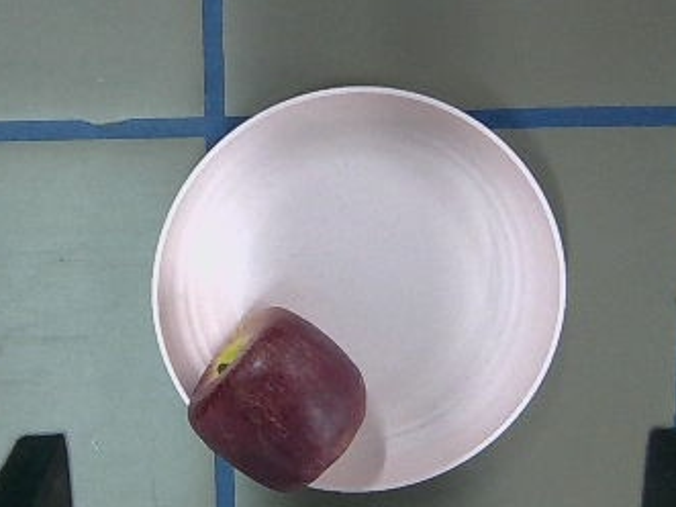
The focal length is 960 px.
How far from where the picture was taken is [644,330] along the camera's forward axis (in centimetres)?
49.9

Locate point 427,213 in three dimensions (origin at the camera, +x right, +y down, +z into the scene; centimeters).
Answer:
(4.4, -2.0, 47.3)

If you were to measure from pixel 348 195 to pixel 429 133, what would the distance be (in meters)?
0.050

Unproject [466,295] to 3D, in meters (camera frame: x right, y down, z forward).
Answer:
(0.064, 0.021, 0.484)

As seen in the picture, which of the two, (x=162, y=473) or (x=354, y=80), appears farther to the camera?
(x=162, y=473)

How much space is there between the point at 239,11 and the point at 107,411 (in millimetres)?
212

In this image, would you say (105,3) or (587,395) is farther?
(587,395)

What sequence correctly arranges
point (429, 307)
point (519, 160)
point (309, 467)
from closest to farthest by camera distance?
point (309, 467) → point (519, 160) → point (429, 307)

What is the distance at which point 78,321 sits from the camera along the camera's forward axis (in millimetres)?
475

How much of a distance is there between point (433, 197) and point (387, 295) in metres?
0.054

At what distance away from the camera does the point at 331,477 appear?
47.9 centimetres

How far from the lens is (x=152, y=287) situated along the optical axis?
17.53 inches

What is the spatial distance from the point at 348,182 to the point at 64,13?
158 mm

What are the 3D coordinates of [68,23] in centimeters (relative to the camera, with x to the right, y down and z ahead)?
(-12.8, -11.0, 44.6)

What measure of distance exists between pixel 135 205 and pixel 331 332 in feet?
0.381

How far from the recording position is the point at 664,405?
50.8cm

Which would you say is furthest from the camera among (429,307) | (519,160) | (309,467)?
(429,307)

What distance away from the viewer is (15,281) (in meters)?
0.468

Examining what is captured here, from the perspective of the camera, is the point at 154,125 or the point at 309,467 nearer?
the point at 309,467

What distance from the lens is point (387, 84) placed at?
46.4 centimetres

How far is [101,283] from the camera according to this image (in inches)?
18.59

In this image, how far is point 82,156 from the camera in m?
0.459

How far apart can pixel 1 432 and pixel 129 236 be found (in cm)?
12.2
